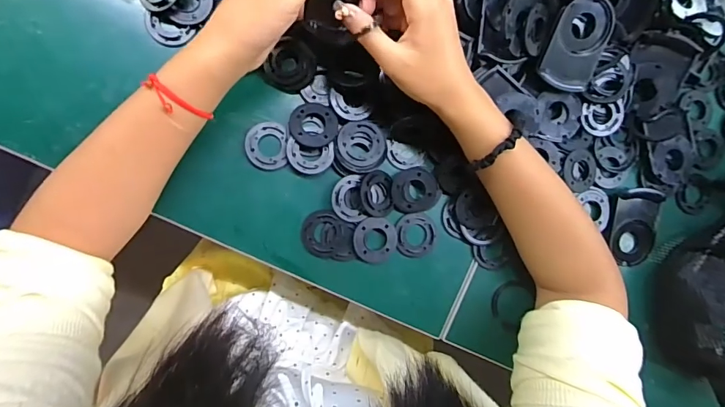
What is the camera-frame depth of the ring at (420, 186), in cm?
41.5
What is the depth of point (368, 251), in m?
0.41
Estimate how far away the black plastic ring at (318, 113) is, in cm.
39.3
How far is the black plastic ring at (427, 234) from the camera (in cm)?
41.9
